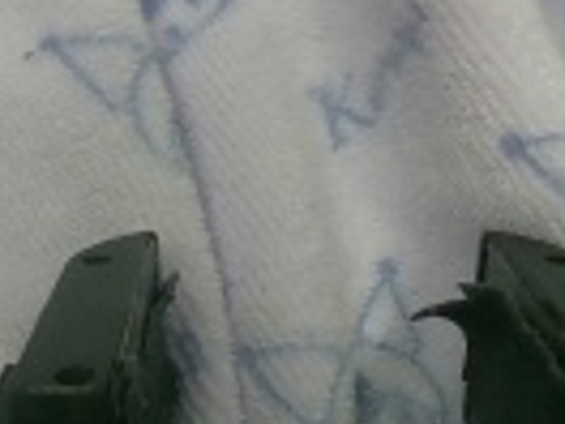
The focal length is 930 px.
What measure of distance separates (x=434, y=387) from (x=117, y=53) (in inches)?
2.12

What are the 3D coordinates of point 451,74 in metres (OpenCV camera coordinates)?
(0.019, -0.015, 0.109)

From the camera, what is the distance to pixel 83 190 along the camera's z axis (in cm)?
10.7

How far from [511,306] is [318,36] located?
43 millimetres

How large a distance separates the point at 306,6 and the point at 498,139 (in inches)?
1.15

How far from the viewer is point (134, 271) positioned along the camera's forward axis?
93 millimetres

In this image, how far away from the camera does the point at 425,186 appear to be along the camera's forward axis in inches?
4.29

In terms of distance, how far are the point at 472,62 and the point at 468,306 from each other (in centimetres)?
2.8

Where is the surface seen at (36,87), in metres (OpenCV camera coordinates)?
(-0.029, -0.014, 0.111)

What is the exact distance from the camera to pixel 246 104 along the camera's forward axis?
0.362 ft

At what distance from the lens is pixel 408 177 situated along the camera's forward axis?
0.110m

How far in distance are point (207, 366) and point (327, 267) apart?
0.017 meters

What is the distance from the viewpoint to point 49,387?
7.3cm

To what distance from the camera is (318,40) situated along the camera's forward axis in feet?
0.380

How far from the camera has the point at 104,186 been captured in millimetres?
108

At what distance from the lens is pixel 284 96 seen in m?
0.112

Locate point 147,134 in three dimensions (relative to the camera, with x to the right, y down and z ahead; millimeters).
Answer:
(-16, -9, 110)
